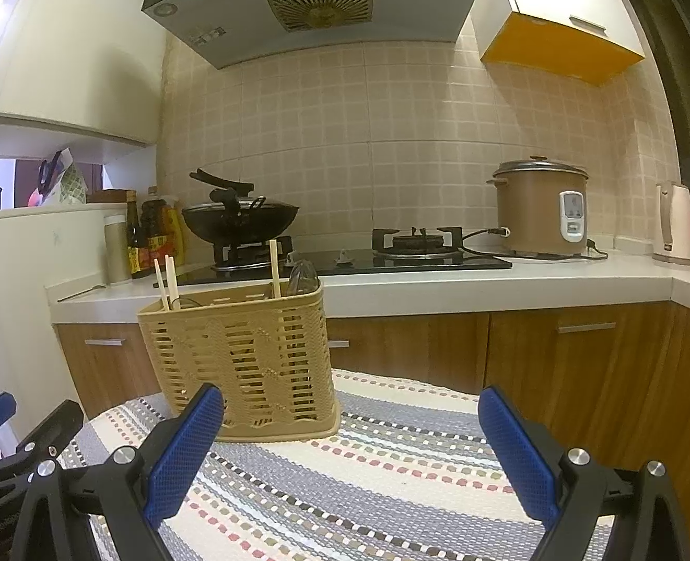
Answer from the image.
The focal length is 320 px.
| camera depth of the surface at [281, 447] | 27.5 centimeters |
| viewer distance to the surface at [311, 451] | 26.6 centimeters |
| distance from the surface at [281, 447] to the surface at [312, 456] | 3.5 centimeters |
